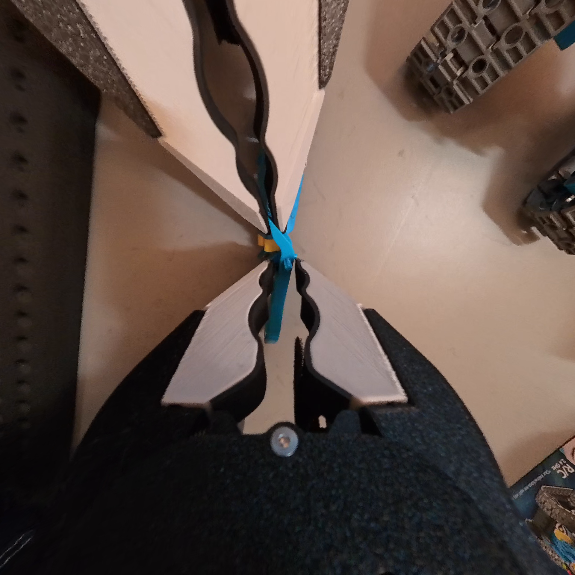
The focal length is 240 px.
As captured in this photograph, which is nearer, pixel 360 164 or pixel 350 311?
pixel 350 311

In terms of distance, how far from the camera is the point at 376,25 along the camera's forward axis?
0.136m

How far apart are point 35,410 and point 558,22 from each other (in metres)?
0.398

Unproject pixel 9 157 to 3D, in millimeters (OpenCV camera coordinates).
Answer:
(-166, -78, 144)

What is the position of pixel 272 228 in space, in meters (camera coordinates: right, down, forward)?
(-0.008, -0.031, 0.127)

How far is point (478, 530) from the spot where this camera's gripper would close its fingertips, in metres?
0.129

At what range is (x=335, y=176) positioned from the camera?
0.533ft

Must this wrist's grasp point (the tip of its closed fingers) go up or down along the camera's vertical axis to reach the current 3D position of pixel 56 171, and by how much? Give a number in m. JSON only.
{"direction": "up", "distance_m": 0.057}

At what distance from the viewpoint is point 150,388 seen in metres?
0.066

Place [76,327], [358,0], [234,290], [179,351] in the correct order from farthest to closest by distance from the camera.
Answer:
[76,327] > [358,0] > [234,290] > [179,351]

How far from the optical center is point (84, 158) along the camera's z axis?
0.155 metres

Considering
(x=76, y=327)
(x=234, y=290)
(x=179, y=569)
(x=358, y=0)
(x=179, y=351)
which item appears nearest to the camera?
(x=179, y=569)

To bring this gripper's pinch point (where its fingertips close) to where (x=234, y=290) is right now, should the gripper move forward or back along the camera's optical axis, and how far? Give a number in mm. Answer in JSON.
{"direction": "back", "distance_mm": 46}

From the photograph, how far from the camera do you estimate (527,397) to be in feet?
0.710

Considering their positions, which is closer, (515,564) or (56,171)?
(515,564)

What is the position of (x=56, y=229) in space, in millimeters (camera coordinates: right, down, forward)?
(-155, -39, 162)

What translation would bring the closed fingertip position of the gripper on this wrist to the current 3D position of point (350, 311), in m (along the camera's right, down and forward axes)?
(0.025, 0.025, -0.059)

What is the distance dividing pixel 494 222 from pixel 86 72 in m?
0.226

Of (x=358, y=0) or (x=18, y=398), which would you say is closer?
(x=358, y=0)

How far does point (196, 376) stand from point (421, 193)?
0.176m

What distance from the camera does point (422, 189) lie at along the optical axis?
0.537 ft

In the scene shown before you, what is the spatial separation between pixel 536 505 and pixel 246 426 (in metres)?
0.289

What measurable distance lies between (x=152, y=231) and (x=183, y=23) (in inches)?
5.34

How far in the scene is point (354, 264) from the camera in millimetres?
182

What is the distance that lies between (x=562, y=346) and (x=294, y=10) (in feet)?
0.951

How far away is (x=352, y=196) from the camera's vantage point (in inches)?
6.54

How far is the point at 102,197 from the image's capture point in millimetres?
169
